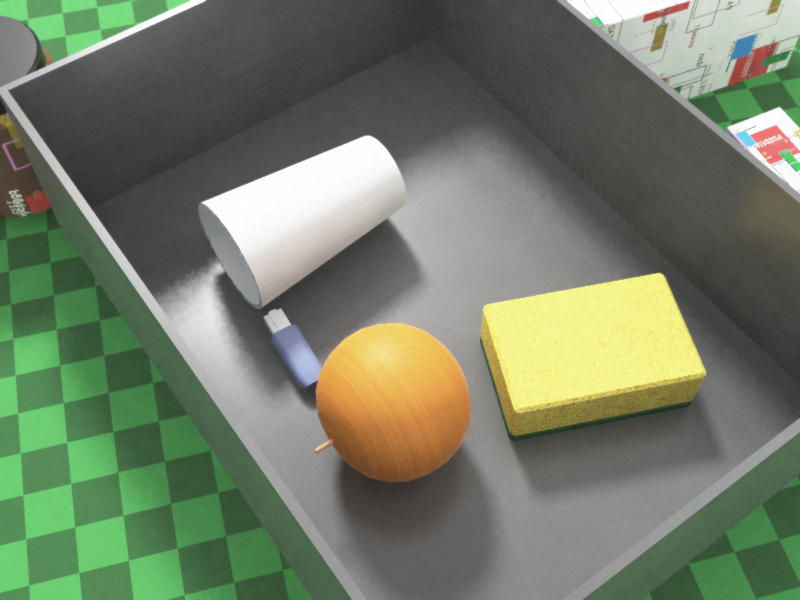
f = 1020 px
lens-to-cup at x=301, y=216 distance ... 0.582 metres
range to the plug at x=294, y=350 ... 0.589 metres
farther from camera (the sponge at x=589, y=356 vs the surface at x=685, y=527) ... The sponge at x=589, y=356
